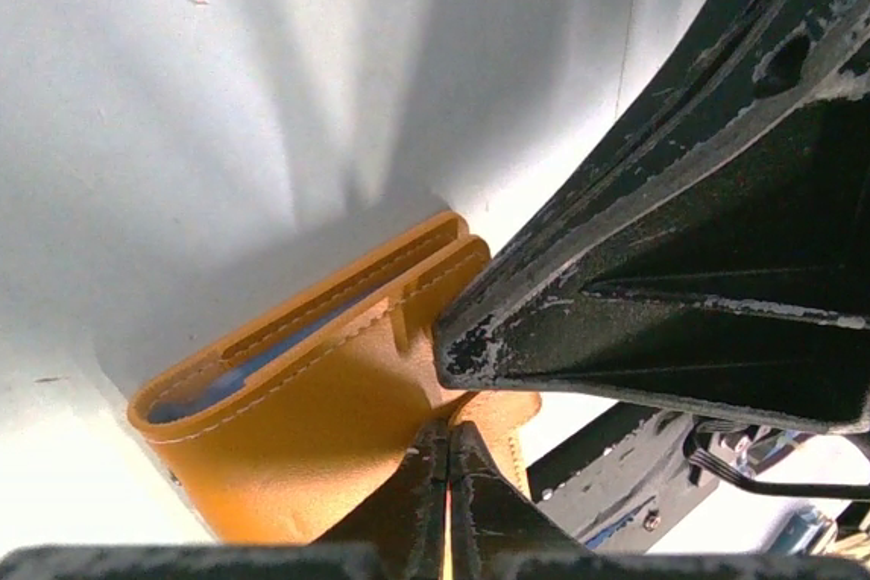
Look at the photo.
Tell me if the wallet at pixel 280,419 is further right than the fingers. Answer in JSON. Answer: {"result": false}
